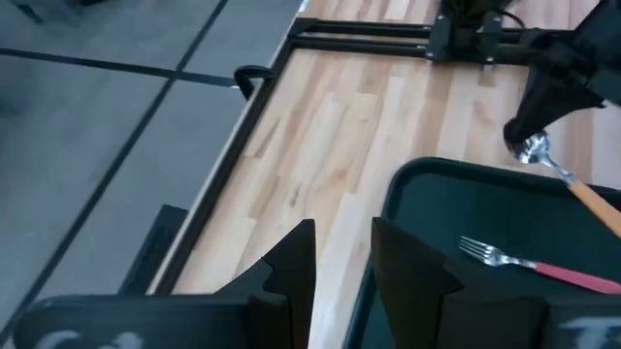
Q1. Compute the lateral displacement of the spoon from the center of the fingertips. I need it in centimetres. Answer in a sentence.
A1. For the fingers to line up with the spoon, the hand should shift 23.5 cm to the right.

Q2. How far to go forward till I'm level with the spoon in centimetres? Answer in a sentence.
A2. Moving straight along its axis, the tool tip reaches the level of the spoon after 24.8 cm.

